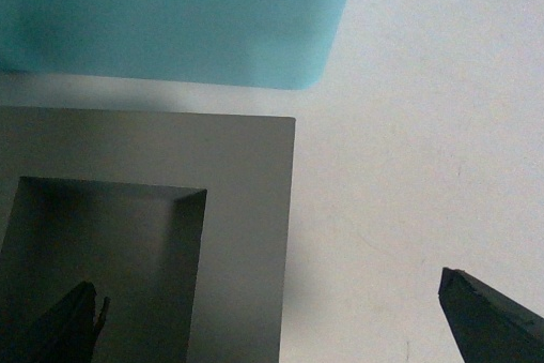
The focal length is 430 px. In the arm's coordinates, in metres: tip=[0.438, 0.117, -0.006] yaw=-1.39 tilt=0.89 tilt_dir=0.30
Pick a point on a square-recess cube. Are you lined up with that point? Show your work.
Square-recess cube: at (243, 251)
Spot straight below the gripper: (249, 285)
Gap right in the image ≈ -0.002 m
Gap up in the image ≈ 0.007 m
Image right, in the arm's axes = (cos(yaw), sin(yaw)) = (cos(-1.39), sin(-1.39)) = (0.180, -0.984)
Image up, in the arm's axes = (-sin(yaw), cos(yaw)) = (0.984, 0.180)
Move = gap right × image right + gap up × image up = -0.002 × (0.180, -0.984) + 0.007 × (0.984, 0.180) = (0.007, 0.003) m
Goal = tip + move = (0.438, 0.117) + (0.007, 0.003) = (0.445, 0.120) m
Distance to move = √(0.007² + 0.003²) = 0.008 m
Lined up (within 0.02 m)? 0.008 < 0.02, so yes
